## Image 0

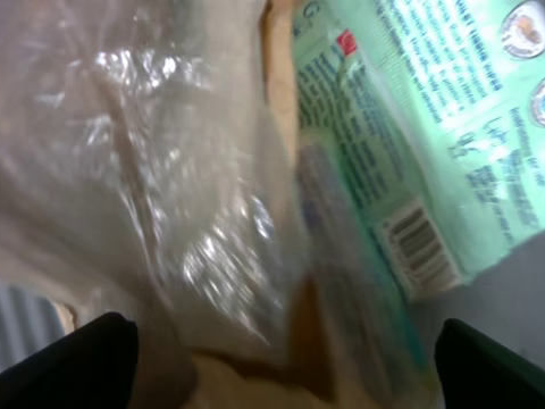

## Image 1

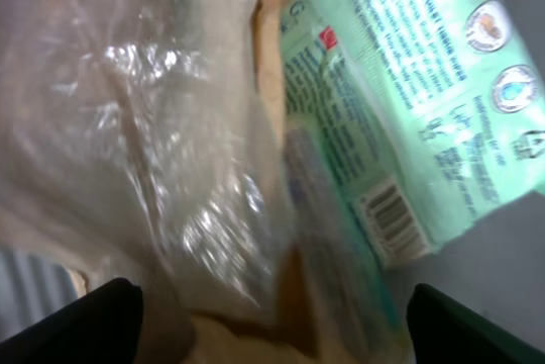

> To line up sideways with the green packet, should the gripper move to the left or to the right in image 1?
right
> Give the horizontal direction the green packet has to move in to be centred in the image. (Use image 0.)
left
